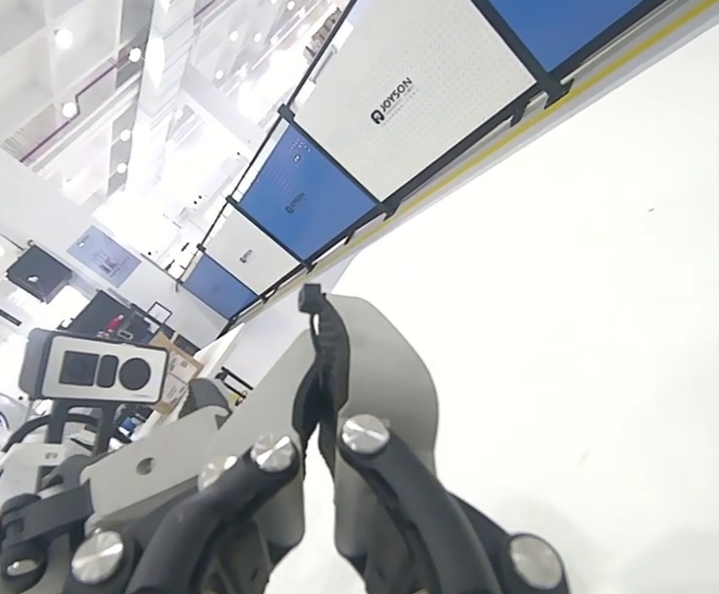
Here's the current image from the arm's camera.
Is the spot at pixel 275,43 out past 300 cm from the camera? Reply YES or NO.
YES.
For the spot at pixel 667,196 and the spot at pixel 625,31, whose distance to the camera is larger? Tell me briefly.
Looks like the spot at pixel 625,31.
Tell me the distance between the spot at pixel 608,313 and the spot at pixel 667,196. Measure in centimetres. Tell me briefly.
That's roughly 9.3 cm.
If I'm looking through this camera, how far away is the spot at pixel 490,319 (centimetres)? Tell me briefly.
36.6 cm.
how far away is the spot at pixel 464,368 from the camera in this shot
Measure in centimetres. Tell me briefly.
Roughly 34.9 cm.
